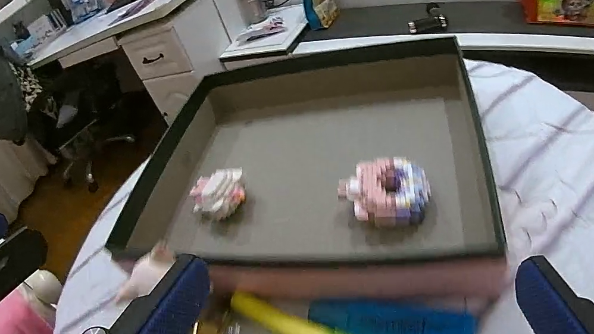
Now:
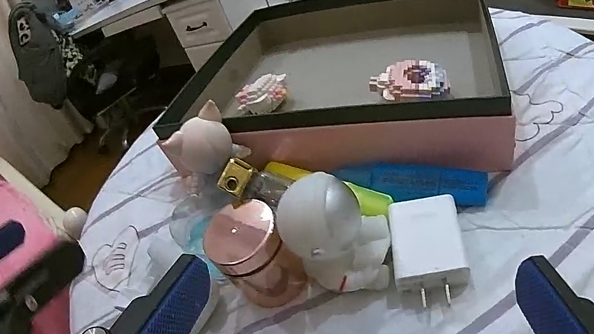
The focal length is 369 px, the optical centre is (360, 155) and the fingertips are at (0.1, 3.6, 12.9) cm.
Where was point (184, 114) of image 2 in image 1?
[135, 223]
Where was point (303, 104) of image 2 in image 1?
[265, 211]
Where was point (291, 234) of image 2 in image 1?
out of view
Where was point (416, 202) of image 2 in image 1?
out of view
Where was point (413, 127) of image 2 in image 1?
[393, 274]
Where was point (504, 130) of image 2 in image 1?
[494, 270]
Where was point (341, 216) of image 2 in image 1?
out of view
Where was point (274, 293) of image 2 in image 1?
out of view
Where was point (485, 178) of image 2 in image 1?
[473, 317]
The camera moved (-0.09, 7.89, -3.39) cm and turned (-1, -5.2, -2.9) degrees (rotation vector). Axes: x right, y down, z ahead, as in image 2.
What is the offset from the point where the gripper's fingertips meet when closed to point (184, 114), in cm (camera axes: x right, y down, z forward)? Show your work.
Same point in image 1: (135, 223)
Lens distortion: too large to triangulate
Estimated depth ≈ 31.1 cm
Right of the camera ≈ -16.2 cm
Down from the camera ≈ -3.8 cm
From the fingertips = (right, down, depth) − fingertips = (-16.2, -3.8, 31.1) − (0.1, 3.6, 12.9) = (-16.3, -7.4, 18.2) cm
Would closing now pinch that exact spot? no
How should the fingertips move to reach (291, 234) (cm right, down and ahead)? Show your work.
Same point in image 1: out of view, so can't triangulate
Estimated depth ≈ 17.1 cm
Right of the camera ≈ -3.3 cm
Down from the camera ≈ 3.8 cm
From the fingertips = (right, down, depth) − fingertips = (-3.3, 3.8, 17.1) − (0.1, 3.6, 12.9) = (-3.4, 0.2, 4.2) cm
Would closing now pinch that exact spot? no
